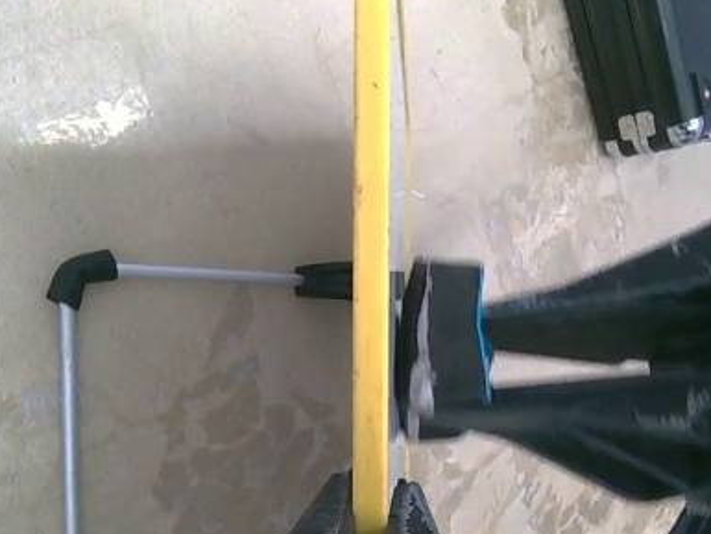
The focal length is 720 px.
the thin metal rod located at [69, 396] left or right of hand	Left.
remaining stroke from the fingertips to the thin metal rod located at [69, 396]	3 inches.
